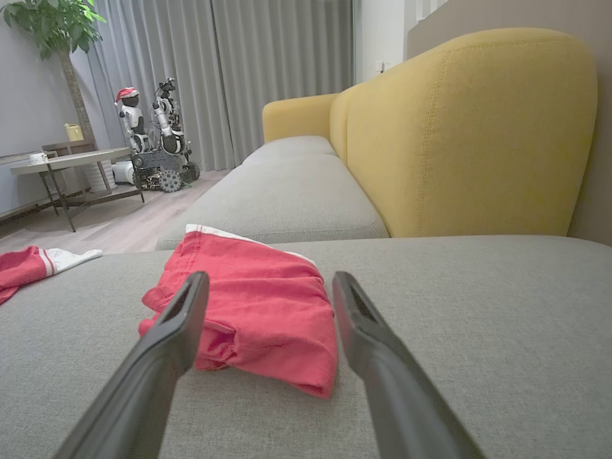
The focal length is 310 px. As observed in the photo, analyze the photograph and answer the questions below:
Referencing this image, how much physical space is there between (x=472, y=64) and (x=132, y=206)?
2523 millimetres

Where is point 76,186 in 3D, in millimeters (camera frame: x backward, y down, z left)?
(-2910, -442, 2291)

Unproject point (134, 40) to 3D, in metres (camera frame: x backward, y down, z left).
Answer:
(-3.423, -2.120, 1.905)

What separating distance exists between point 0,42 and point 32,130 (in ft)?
2.33

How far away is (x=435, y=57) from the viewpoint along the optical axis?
60.6 centimetres

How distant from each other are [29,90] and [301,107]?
246.4 centimetres

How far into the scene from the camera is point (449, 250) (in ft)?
1.52

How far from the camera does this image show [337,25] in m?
3.41

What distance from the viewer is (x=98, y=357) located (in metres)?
0.27

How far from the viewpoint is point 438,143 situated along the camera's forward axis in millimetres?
595

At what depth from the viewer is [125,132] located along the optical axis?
11.355 ft

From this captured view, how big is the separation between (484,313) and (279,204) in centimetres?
55.0

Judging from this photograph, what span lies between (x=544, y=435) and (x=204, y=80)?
4033 millimetres

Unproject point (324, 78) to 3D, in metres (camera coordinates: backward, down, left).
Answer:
(-3.568, -1.628, -0.185)

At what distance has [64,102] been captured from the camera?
9.946 ft

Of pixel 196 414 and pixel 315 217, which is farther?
pixel 315 217

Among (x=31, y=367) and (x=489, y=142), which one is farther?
(x=489, y=142)

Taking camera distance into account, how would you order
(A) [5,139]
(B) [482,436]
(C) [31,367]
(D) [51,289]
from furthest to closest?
1. (A) [5,139]
2. (D) [51,289]
3. (C) [31,367]
4. (B) [482,436]

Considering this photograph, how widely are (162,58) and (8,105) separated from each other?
1661mm

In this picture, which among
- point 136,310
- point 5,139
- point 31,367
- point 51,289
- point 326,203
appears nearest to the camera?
point 31,367

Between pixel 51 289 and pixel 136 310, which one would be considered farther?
pixel 51 289

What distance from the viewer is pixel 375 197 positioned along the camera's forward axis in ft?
2.95

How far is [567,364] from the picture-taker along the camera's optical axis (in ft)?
0.83
